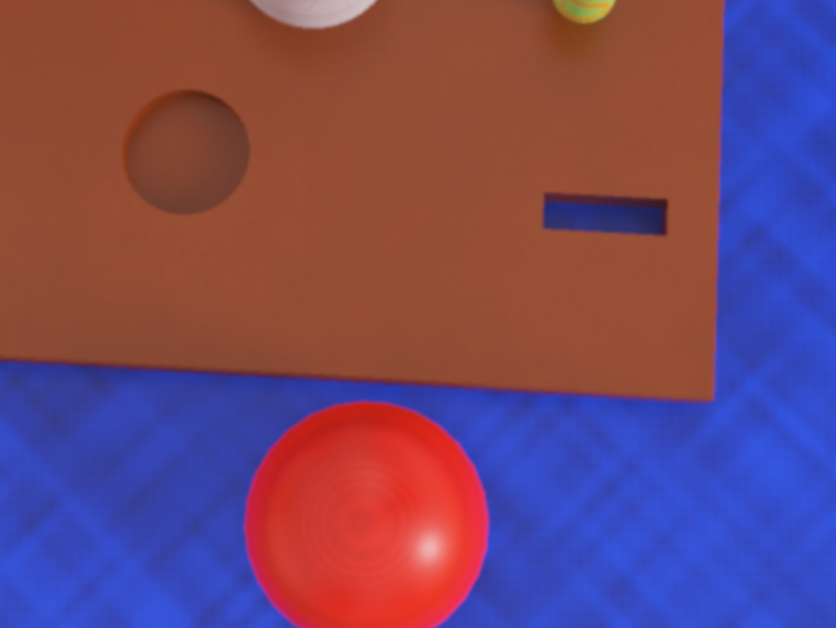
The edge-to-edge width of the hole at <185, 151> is 2 cm.
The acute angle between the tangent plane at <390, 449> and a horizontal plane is 37°.
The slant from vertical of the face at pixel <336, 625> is 33°.
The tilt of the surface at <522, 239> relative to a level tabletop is 0°.
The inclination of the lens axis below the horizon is 83°.
